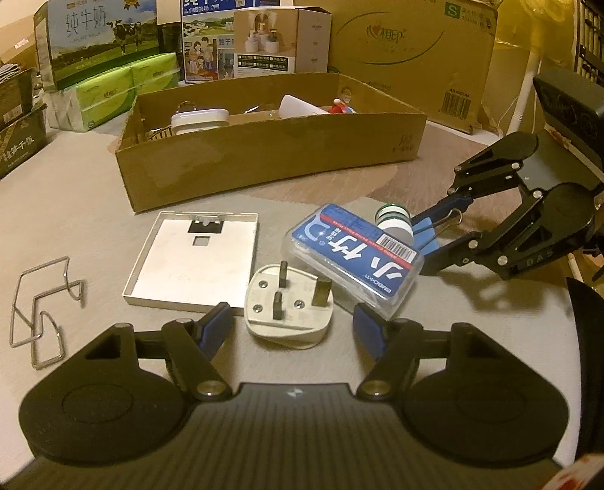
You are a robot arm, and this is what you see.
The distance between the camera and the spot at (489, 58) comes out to 0.34 m.
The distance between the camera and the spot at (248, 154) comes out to 0.24 m.
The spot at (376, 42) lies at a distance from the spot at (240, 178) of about 0.41 m.
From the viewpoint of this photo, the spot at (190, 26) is 0.48 m away.
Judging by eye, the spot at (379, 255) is 0.17 m from the camera.
